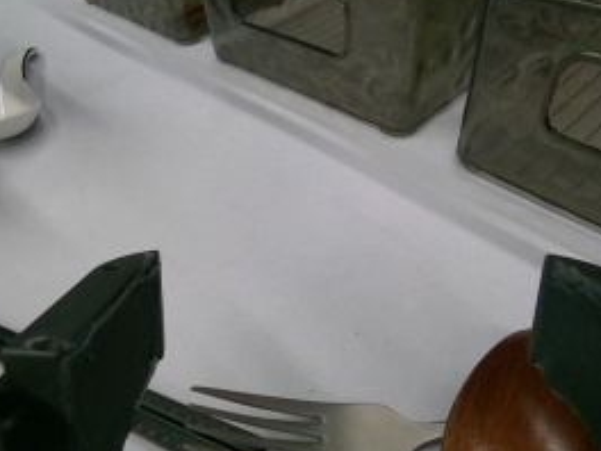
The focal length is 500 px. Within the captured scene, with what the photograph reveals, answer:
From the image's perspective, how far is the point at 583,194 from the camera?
0.605ft

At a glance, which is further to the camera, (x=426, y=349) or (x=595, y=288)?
(x=426, y=349)

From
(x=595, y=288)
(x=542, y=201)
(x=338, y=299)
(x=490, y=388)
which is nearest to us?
(x=595, y=288)

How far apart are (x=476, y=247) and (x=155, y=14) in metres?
0.27

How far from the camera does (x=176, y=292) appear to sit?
0.609ft

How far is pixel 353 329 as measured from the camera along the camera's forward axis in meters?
0.17

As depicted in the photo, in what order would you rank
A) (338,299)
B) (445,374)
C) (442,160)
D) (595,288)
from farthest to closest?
(442,160) → (338,299) → (445,374) → (595,288)

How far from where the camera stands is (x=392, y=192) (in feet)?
0.70

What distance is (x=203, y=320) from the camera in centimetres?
17.5

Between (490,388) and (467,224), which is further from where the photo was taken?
(467,224)

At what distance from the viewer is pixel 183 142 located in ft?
0.84

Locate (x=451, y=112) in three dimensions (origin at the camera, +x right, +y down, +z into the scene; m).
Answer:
(0.076, -0.057, 0.251)

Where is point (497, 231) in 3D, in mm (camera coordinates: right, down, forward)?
(77, 2, 193)

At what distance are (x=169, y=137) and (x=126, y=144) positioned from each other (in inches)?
0.91

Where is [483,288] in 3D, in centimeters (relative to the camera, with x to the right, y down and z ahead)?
(6.5, 2.2, 17.5)

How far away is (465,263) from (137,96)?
212 millimetres

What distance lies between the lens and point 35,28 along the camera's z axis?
0.38m

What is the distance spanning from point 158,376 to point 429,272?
10.2 centimetres

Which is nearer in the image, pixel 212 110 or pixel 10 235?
pixel 10 235

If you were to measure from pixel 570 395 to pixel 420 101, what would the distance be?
0.17 metres

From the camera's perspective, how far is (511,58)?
17.6 centimetres

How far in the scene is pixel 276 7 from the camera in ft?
0.84

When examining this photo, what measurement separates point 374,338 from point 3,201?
188 millimetres
